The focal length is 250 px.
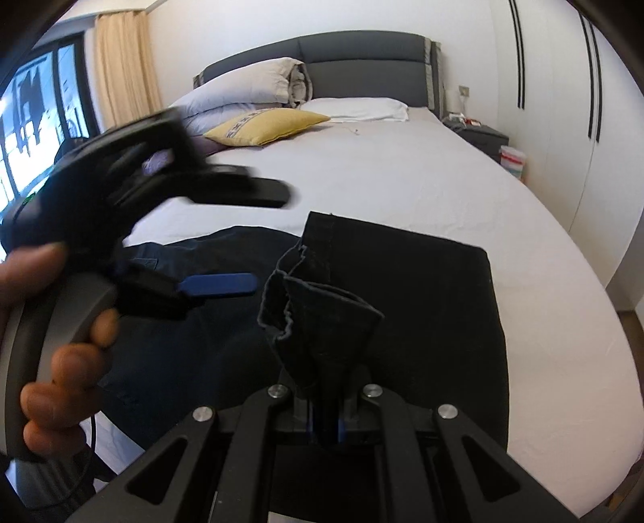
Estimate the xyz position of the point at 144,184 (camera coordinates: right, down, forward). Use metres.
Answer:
(-0.092, -0.049, 0.097)

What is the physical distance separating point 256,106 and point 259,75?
190mm

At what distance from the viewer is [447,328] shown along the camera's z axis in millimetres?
160

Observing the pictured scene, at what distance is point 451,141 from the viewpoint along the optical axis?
70.9cm

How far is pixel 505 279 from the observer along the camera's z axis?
0.215 m

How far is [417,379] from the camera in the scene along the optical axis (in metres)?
0.140

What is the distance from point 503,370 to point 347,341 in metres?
0.142

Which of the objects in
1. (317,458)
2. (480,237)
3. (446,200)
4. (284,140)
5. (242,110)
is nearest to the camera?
(317,458)

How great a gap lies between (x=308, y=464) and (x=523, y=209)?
478 mm

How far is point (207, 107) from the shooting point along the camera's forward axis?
1062mm

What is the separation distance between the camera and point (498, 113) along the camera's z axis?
1244 millimetres

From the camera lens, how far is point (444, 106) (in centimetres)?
130.1

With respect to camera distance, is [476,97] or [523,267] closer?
[523,267]

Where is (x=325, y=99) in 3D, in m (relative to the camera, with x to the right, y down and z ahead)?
(0.020, -1.109, 1.241)

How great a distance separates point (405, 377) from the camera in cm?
14.2

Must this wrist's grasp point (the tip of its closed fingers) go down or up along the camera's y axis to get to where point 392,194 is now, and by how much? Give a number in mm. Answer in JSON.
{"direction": "up", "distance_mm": 178}

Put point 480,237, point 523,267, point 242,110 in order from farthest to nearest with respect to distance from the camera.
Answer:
point 242,110
point 480,237
point 523,267

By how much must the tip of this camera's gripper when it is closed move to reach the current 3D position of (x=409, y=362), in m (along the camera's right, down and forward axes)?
(0.056, 0.018, 0.019)

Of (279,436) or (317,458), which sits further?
(317,458)

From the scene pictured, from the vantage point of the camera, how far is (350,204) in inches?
14.83

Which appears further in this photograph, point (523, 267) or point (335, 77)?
point (335, 77)

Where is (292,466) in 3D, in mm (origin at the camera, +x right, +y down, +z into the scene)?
(-17, 106, 110)

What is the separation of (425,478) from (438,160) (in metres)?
0.646

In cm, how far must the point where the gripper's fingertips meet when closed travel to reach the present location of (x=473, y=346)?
11.0

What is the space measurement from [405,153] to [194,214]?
0.542m

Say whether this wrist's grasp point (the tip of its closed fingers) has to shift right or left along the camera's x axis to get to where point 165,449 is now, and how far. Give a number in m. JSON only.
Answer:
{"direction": "left", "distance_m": 0.046}

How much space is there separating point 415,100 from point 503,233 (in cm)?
153.9
